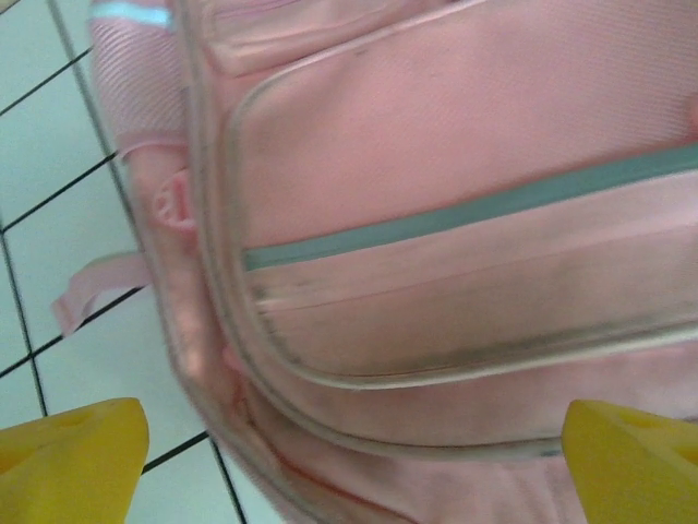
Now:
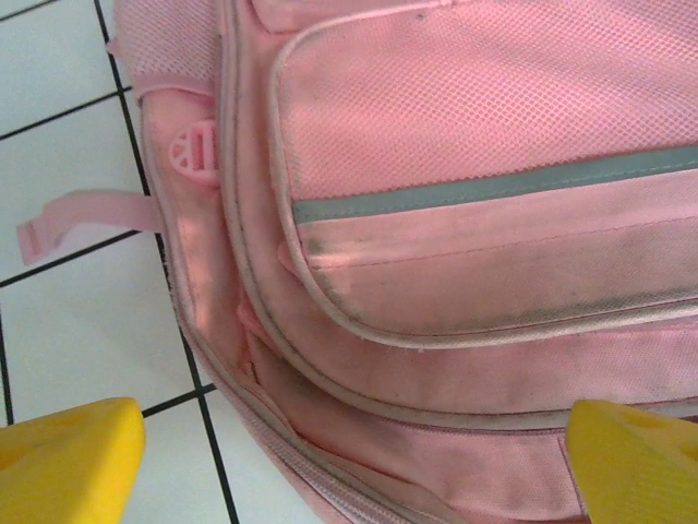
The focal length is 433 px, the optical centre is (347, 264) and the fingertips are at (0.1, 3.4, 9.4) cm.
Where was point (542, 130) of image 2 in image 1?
[473, 159]
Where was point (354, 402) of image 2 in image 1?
[330, 437]
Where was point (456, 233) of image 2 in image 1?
[389, 271]
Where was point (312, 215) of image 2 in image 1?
[259, 262]
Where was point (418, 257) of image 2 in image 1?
[355, 297]
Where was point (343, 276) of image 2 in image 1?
[286, 320]
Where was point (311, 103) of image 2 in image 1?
[262, 152]
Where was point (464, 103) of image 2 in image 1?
[399, 139]
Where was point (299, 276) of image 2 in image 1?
[250, 322]
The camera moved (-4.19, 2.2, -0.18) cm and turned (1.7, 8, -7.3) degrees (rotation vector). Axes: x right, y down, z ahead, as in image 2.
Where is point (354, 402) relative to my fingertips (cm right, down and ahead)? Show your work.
Same point in image 1: (330, 437)
Lens distortion: small
Without the rotation = (330, 437) rotated by (-1.7, -8, 7.3) degrees = (245, 448)
Shift in x = 245 - 354 = -109 px
Pixels from centre = 245 - 347 = -102 px
Depth = (focal length × move right - pixels from centre × move ahead) / shift = (433 × (-4.19) - (-102) × (-0.18)) / (-109) = (-1814.27 - 18.36) / (-109) = -1832.63 / (-109) = 16.8 cm
Right of the camera = (x - centre x) × depth / focal length = (354 - 347) × 16.8 / 433 = 0.3 cm
Down from the camera = (y - centre y) × depth / focal length = (402 - 264) × 16.8 / 433 = 5.4 cm
From the fingertips = (right, down, depth) - fingertips = (0.3, 5.4, 16.8) - (0.1, 3.4, 9.4) = (0.2, 2.0, 7.4) cm
Between the fingers? no
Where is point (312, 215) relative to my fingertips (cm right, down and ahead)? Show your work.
Same point in image 1: (259, 262)
Lens distortion: small
Without the rotation = (259, 262) rotated by (-1.7, -8, 7.3) degrees = (194, 259)
Shift in x = 194 - 312 = -118 px
Pixels from centre = 194 - 347 = -153 px
Depth = (focal length × move right - pixels from centre × move ahead) / shift = (433 × (-4.19) - (-153) × (-0.18)) / (-118) = (-1814.27 - 27.54) / (-118) = -1841.81 / (-118) = 15.6 cm
Right of the camera = (x - centre x) × depth / focal length = (312 - 347) × 15.6 / 433 = -1.3 cm
Down from the camera = (y - centre y) × depth / focal length = (215 - 264) × 15.6 / 433 = -1.8 cm
From the fingertips = (right, down, depth) - fingertips = (-1.3, -1.8, 15.6) - (0.1, 3.4, 9.4) = (-1.4, -5.2, 6.2) cm
Between the fingers? no
